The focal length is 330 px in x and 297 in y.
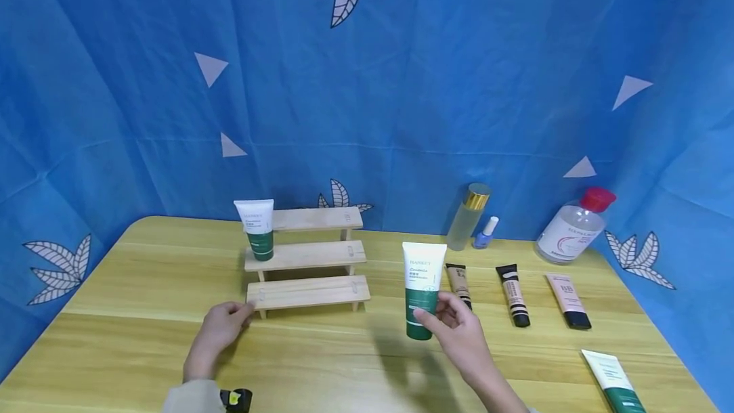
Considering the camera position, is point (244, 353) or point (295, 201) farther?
point (295, 201)

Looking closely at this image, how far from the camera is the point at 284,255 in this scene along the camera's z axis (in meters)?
0.54

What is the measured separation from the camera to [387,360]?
19.52 inches

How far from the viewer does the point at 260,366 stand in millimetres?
459

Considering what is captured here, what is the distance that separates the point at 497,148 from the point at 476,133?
0.173 feet

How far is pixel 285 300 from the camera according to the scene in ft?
1.70

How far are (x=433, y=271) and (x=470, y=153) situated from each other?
290 mm

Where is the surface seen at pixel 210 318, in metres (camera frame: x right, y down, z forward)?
(-0.218, 0.173, 0.436)

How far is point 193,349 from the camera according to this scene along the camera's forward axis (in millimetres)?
397

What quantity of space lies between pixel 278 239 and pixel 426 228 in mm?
314

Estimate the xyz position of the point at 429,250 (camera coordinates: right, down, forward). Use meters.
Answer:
(0.078, 0.061, 0.417)

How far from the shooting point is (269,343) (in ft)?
1.60

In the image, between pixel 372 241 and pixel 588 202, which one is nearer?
pixel 588 202

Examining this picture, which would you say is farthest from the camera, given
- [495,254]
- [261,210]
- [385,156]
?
[495,254]

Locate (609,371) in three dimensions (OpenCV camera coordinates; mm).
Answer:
(354, 270, 502)

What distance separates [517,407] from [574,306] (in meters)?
0.32

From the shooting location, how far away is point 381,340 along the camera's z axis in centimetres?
51.7

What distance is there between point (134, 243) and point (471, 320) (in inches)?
25.15

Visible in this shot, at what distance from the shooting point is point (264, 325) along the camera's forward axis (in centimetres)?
51.1

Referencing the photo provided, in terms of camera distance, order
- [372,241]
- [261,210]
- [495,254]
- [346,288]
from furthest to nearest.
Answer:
[372,241] > [495,254] > [346,288] > [261,210]

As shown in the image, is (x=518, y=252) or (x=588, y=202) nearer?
(x=588, y=202)

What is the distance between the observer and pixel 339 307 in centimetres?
54.6

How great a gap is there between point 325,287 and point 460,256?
11.71 inches
